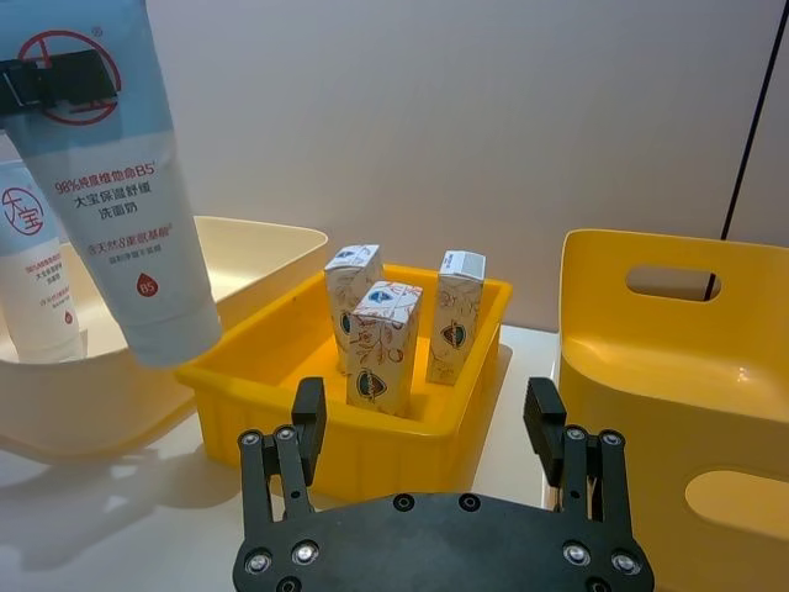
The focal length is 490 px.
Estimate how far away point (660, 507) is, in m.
0.22
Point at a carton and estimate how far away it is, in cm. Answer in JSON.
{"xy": [461, 276], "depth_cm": 36.9}
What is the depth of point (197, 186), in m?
0.63
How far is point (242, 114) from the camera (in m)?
0.56
